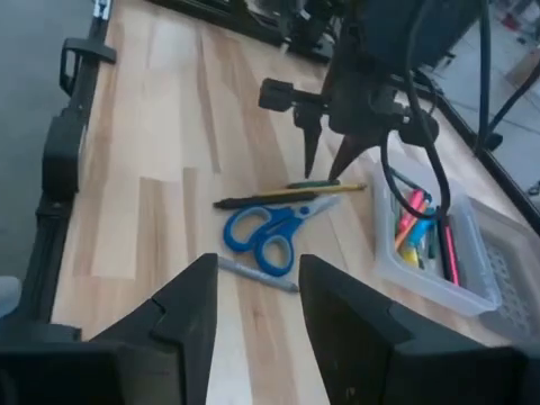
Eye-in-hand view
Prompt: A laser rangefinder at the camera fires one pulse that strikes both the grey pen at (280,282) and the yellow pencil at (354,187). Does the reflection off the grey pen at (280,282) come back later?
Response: no

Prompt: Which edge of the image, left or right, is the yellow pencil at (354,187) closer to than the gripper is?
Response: right

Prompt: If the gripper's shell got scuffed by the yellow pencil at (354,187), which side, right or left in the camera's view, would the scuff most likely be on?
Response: right

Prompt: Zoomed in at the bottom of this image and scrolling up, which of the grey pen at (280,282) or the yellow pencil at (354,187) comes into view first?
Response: the grey pen

